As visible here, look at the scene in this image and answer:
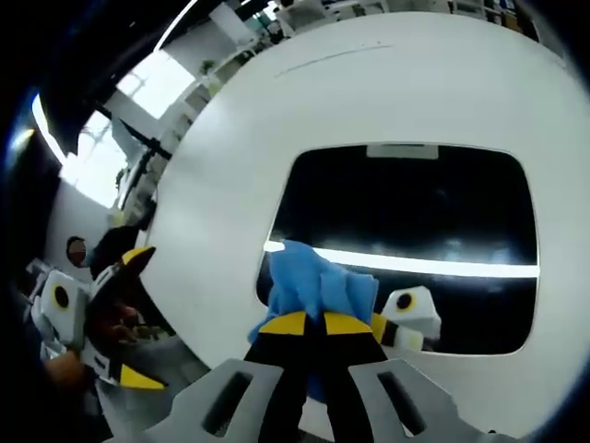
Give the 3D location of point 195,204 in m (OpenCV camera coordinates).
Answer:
(-0.187, -0.036, 0.293)

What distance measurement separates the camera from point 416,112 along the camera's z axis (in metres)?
0.16

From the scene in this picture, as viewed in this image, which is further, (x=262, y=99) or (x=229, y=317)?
(x=262, y=99)

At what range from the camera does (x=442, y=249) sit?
10.4cm

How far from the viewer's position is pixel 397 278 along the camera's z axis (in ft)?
0.37

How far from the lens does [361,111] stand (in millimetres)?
192

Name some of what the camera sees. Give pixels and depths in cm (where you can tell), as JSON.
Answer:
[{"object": "blue cleaning cloth", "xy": [313, 281], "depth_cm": 11.6}, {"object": "dark mirror", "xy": [415, 212]}]

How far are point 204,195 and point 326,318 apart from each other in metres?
0.28

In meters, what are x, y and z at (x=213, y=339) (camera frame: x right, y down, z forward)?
(-0.103, 0.126, 0.171)

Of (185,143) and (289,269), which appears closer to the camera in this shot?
(289,269)

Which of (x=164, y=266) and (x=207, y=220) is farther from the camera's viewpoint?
(x=164, y=266)

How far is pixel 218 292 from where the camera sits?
0.19m

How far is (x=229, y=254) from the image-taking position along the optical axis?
8.03 inches

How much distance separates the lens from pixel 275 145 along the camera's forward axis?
24.0cm

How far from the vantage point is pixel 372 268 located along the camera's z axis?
12.4 cm

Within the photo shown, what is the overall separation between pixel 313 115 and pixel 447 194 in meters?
0.19

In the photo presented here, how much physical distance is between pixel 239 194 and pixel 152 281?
0.943ft

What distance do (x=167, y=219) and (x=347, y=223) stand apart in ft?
1.29
